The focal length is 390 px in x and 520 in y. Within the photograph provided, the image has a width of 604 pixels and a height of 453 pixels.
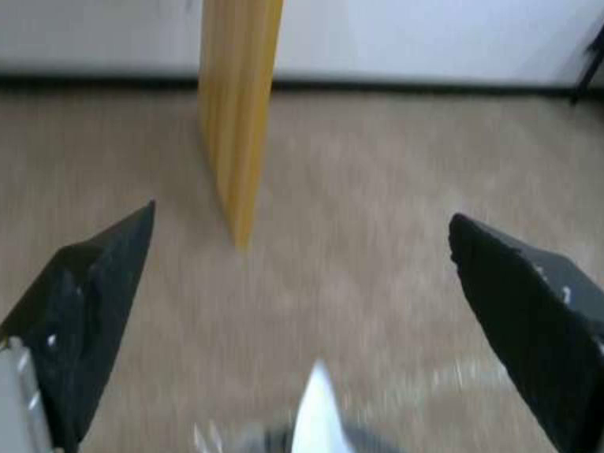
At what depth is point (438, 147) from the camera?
3.772 ft

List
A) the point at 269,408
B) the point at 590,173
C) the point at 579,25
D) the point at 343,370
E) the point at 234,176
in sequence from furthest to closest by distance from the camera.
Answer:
the point at 579,25, the point at 590,173, the point at 234,176, the point at 343,370, the point at 269,408

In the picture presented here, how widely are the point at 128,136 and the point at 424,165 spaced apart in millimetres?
766

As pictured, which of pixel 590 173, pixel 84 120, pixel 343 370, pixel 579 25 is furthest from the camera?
pixel 579 25

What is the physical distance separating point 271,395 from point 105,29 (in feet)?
2.54

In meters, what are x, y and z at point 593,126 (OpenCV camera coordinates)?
(1.080, -0.280, 1.508)

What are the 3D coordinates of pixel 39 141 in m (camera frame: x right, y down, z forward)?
(-0.573, -0.139, 0.791)

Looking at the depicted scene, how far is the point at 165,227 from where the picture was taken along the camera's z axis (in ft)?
2.43

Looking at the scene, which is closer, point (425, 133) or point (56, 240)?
point (56, 240)

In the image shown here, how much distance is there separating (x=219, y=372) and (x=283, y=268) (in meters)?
0.21

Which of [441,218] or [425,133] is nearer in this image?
[441,218]

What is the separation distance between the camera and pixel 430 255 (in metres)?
0.87

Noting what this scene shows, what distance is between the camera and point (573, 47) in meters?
1.63

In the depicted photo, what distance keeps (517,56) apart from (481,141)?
0.48 metres

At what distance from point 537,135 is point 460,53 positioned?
1.078 ft

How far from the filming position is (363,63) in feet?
4.09

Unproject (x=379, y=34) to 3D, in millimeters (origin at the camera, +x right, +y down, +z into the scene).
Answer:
(239, -448, 1214)

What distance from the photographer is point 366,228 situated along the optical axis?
0.88 m

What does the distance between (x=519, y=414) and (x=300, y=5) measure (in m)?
0.88

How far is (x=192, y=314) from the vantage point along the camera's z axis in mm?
644

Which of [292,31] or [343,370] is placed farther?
[292,31]

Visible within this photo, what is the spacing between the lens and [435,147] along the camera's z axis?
114.6cm

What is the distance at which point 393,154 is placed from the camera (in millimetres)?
1073
